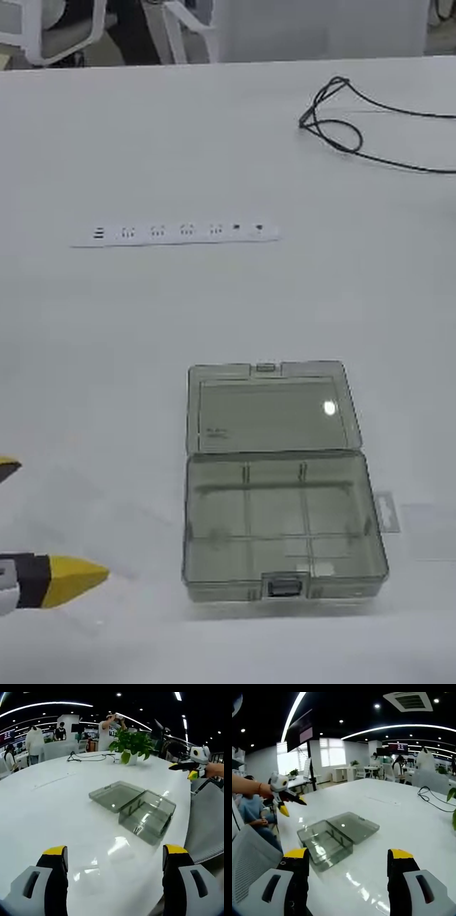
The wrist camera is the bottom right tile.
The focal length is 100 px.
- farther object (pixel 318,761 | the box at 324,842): pixel 318,761
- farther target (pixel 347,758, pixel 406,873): pixel 347,758
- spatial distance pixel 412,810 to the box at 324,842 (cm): 45.4
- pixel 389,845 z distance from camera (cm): 25.9
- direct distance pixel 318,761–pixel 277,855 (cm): 532.2
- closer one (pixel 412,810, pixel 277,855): pixel 277,855
